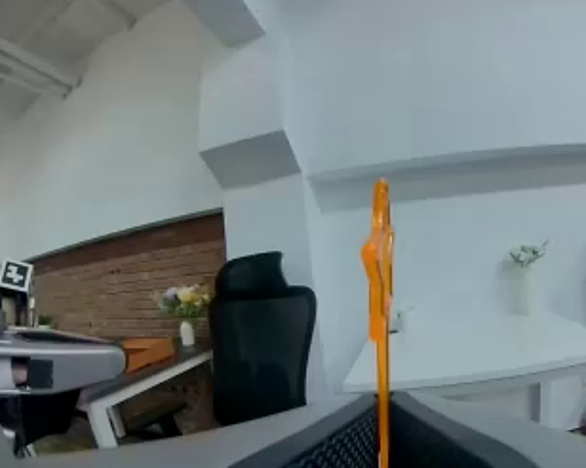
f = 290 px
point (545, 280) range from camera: 92.2 cm
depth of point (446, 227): 113.2 cm
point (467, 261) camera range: 107.9 cm
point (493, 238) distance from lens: 103.9 cm
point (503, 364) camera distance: 56.2 cm
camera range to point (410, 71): 112.2 cm
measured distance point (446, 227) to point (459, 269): 19.8 cm
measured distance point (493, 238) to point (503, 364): 67.0 cm
